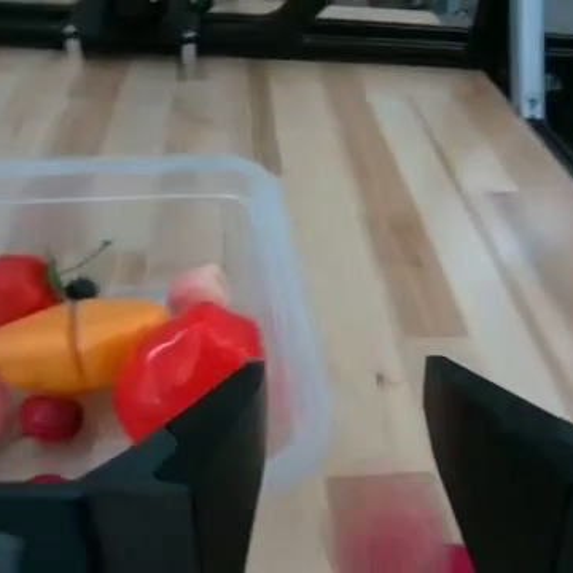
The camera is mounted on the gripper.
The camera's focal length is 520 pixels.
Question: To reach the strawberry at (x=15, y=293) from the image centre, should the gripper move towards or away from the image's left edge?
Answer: towards

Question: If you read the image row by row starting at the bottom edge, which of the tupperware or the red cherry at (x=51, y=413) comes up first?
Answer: the red cherry

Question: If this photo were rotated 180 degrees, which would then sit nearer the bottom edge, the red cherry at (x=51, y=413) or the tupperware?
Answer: the tupperware

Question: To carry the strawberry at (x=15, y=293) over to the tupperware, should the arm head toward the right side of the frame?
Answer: yes

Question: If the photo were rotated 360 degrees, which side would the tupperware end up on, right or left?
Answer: left

